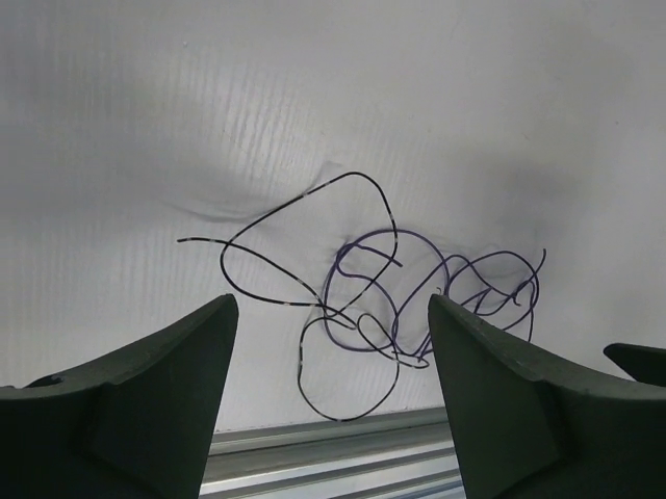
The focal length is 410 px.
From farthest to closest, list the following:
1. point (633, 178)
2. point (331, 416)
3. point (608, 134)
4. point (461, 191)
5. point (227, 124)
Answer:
point (633, 178) → point (608, 134) → point (331, 416) → point (461, 191) → point (227, 124)

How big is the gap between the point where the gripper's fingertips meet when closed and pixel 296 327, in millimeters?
107

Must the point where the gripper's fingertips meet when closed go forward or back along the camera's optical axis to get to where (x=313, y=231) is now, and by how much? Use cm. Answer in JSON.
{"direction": "forward", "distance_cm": 8.3}

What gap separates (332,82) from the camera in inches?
8.17

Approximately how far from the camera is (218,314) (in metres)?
0.126

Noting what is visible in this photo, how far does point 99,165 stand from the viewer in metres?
0.175

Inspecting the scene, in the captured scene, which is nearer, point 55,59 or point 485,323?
point 485,323

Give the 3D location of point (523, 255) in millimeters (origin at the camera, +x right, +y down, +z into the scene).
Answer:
(150, -1, 325)

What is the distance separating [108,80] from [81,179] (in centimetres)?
4.3

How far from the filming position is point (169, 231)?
0.647 feet

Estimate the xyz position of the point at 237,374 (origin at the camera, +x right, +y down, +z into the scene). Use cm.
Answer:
(-5.9, 7.1, 24.4)

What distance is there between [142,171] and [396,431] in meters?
0.276

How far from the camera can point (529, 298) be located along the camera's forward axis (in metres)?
0.349

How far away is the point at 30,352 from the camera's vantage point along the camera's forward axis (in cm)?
18.9

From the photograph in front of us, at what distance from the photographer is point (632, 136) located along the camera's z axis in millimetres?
334

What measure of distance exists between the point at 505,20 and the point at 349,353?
0.230m

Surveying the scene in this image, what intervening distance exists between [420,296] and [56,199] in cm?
22.1

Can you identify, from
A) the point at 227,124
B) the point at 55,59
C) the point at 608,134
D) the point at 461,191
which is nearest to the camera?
the point at 55,59

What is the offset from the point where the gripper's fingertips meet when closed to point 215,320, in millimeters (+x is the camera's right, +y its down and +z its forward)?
(-35, 3, -26)

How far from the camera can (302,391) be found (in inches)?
10.70

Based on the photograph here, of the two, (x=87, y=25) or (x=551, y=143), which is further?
(x=551, y=143)

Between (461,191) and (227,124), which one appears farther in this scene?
(461,191)

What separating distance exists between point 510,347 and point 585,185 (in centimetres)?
29.8

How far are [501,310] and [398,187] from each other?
159 mm

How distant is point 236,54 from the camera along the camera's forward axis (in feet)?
0.602

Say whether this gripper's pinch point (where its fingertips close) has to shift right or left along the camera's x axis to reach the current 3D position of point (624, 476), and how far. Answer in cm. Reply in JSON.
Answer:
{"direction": "right", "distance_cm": 4.0}

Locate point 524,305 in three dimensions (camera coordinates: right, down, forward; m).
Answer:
(0.163, 0.042, 0.349)
